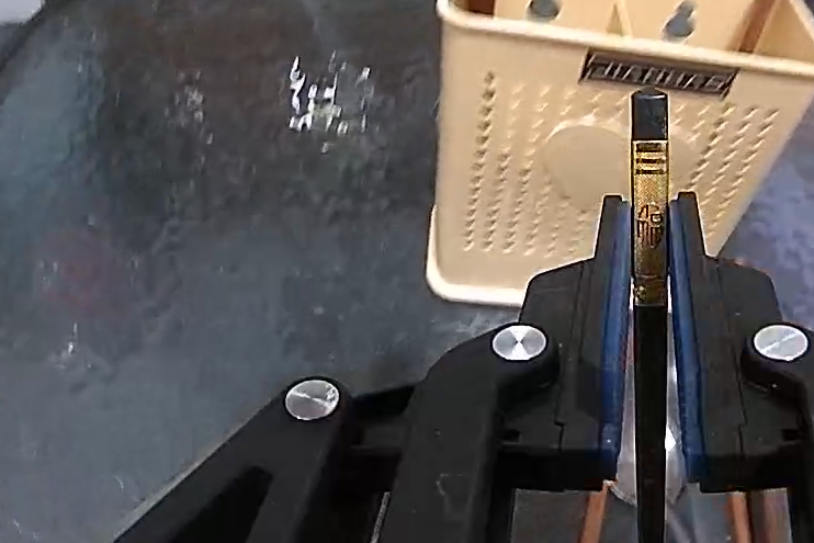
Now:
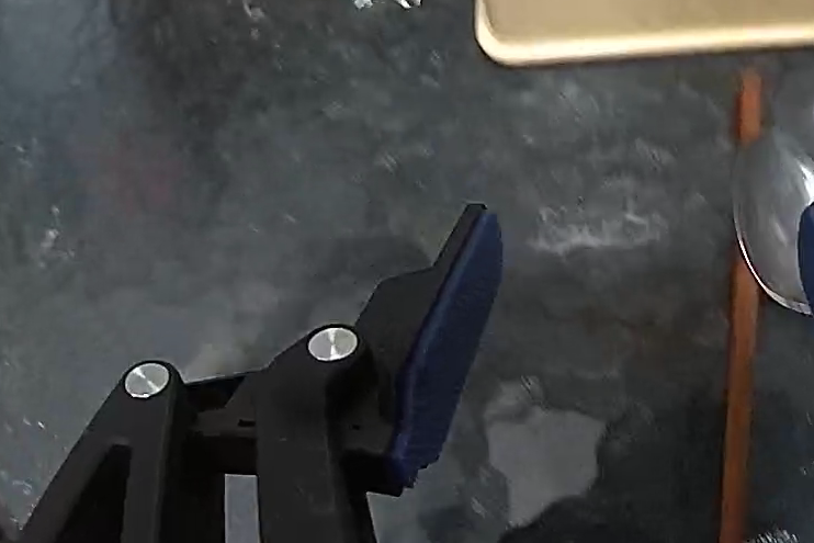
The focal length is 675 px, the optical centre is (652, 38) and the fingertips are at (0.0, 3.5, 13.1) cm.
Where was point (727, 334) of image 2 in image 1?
[584, 514]
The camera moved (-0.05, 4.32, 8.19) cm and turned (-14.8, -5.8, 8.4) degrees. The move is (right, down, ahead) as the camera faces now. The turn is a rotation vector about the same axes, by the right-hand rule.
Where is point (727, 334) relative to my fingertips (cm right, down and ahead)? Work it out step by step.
Same point in image 1: (584, 514)
Lens distortion: too large to triangulate
Estimated depth ≈ 17.6 cm
Right of the camera ≈ 2.1 cm
Down from the camera ≈ 8.3 cm
Offset = (right, down, depth) − fingertips = (2.1, 8.3, 17.6) − (0.0, 3.5, 13.1) = (2.1, 4.8, 4.5) cm
Is that point where the fingertips would close? no
